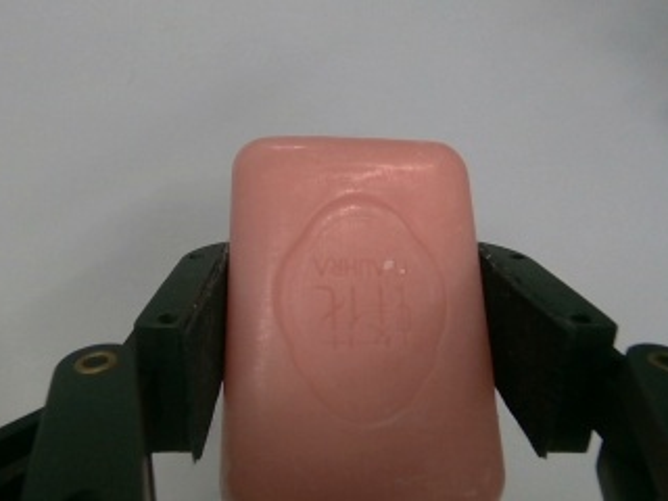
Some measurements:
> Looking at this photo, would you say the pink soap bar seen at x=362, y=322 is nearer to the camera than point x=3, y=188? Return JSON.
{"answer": true}
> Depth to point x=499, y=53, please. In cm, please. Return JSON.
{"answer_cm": 23.3}
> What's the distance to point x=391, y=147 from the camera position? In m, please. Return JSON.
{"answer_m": 0.084}
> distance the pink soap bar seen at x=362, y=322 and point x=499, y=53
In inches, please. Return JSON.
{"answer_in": 8.2}
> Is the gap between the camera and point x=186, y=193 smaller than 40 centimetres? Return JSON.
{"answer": true}
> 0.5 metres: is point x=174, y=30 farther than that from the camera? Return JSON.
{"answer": false}
